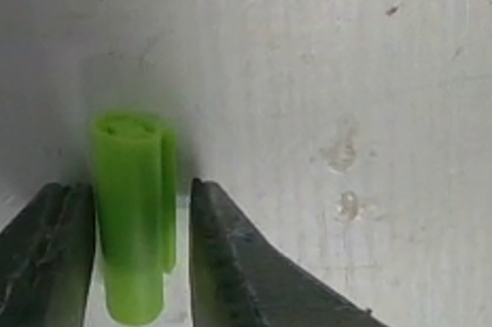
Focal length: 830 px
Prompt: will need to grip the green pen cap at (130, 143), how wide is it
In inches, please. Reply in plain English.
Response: To fit around the green pen cap at (130, 143), the fingers should spread 0.6 inches.

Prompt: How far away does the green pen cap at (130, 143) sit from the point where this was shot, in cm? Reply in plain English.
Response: The distance between the lens and the green pen cap at (130, 143) is 13.9 centimetres.

